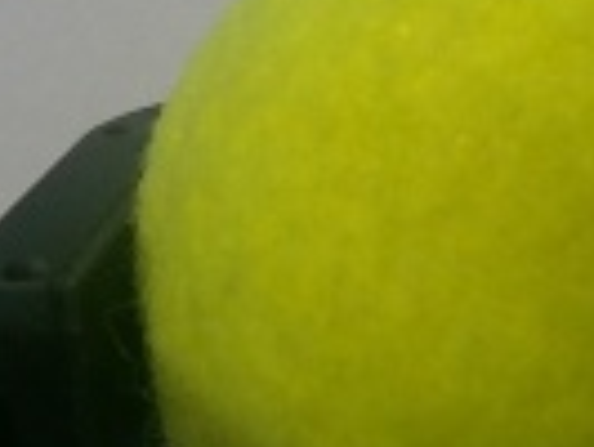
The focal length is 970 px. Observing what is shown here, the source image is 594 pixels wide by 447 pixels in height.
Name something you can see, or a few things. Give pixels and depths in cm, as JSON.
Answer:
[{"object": "ball", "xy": [578, 270], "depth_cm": 5.7}]

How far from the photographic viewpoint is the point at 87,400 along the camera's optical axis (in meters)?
0.08

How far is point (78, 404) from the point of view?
0.08 meters

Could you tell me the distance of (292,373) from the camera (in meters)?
0.06

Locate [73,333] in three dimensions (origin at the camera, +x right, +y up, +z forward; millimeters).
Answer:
(-16, -8, 76)

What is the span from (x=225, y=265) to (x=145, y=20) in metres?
0.14

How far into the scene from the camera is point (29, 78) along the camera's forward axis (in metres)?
0.21

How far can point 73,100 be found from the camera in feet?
0.65

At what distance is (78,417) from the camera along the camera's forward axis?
7.8 cm

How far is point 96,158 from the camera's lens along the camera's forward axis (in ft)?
0.31

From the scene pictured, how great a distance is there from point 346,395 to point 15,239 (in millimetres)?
34

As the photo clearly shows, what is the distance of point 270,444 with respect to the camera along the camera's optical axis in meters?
0.07

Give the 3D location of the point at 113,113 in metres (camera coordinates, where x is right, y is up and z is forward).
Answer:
(-0.034, 0.021, 0.194)
